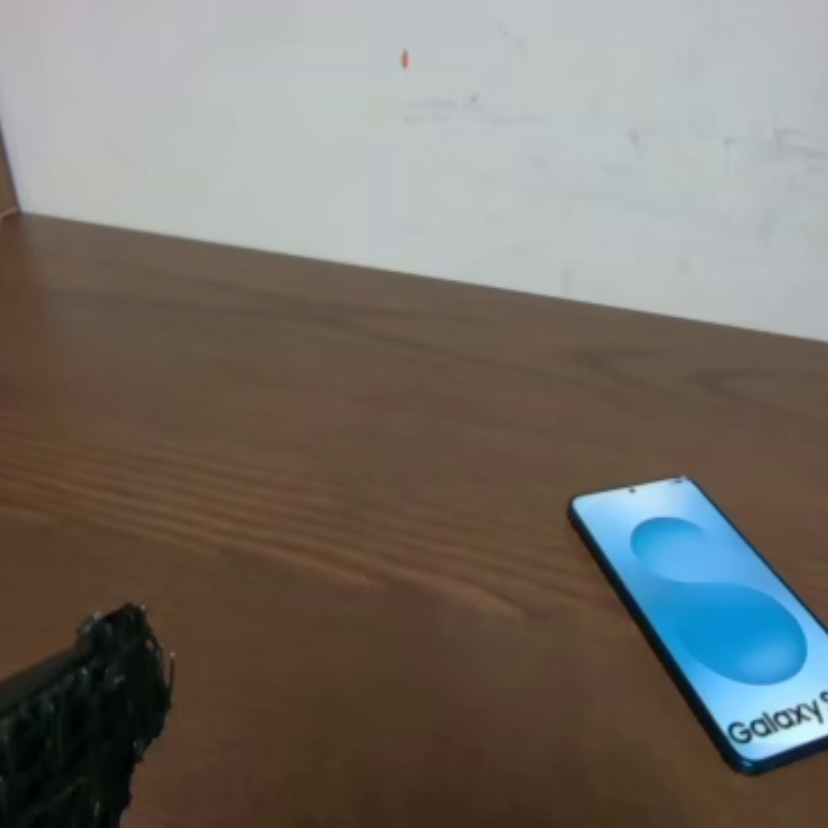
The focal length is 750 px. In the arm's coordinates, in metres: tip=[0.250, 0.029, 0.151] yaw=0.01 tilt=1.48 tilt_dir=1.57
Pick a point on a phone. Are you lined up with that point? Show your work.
Phone: pixel (771, 679)
Spot straight below the gripper: below the image
Error right in the image ≈ 0.119 m
Error up in the image ≈ 0.135 m
Image right, in the arm's axes = (cos(yaw), sin(yaw)) = (cos(0.01), sin(0.01)) = (1.000, 0.010)
Image up, in the arm's axes = (-sin(yaw), cos(yaw)) = (-0.010, 1.000)
Move = error right * image right + error up * image up = 0.119 * (1.000, 0.010) + 0.135 * (-0.010, 1.000) = (0.118, 0.136) m
Target = tip + move = (0.250, 0.029) + (0.118, 0.136) = (0.368, 0.165) m
Distance to move = sqrt(0.118^2 + 0.136^2) = 0.180 m
Lined up (within 0.02 m)? 0.180 >= 0.02, so no
